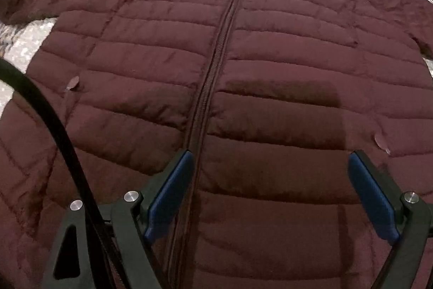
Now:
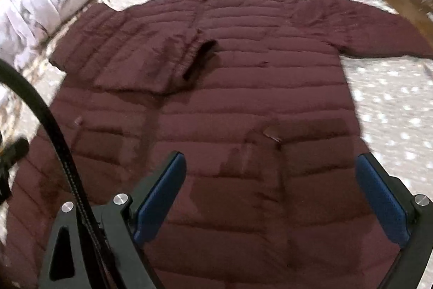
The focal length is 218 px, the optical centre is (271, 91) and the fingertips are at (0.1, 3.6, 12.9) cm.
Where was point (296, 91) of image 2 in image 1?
[397, 89]
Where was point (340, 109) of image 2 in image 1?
out of view
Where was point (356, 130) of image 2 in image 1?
out of view
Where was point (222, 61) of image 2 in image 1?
[304, 28]
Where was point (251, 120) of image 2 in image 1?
[356, 121]
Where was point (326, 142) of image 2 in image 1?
[428, 158]
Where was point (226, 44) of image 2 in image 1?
[302, 6]
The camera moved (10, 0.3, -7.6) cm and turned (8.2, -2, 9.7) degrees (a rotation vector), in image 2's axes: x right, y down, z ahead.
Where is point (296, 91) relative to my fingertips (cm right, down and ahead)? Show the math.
In image 1: (397, 89)
Lens distortion: too large to triangulate
Estimated depth ~ 26.3 cm
Right of the camera = (x - centre x) * depth / focal length = (296 - 271) * 26.3 / 218 = 3.0 cm
Down from the camera = (y - centre y) * depth / focal length = (91 - 91) * 26.3 / 218 = 0.0 cm
From the fingertips = (right, down, depth) - fingertips = (3.0, 0.0, 26.3) - (0.1, 3.6, 12.9) = (2.9, -3.6, 13.4) cm
Between the fingers? no
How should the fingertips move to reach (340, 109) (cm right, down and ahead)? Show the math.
In image 1: out of view, so can't triangulate
Estimated depth ~ 24.5 cm
Right of the camera ~ 8.1 cm
Down from the camera ~ 2.0 cm
From the fingertips = (right, down, depth) - fingertips = (8.1, 2.0, 24.5) - (0.1, 3.6, 12.9) = (8.0, -1.6, 11.6) cm
Between the fingers? no
